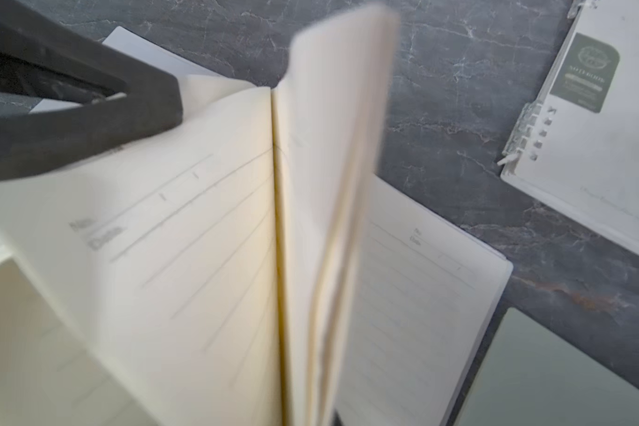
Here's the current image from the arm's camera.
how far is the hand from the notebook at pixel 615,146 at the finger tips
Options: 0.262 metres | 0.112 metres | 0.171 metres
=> 0.262 metres
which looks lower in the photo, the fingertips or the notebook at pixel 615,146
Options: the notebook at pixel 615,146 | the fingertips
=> the fingertips
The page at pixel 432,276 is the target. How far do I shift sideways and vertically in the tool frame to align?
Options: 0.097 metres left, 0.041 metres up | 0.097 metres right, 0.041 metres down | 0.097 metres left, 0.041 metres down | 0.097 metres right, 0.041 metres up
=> 0.097 metres right, 0.041 metres down
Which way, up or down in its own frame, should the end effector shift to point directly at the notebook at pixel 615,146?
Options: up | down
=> up
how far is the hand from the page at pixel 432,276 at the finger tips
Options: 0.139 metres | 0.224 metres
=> 0.139 metres
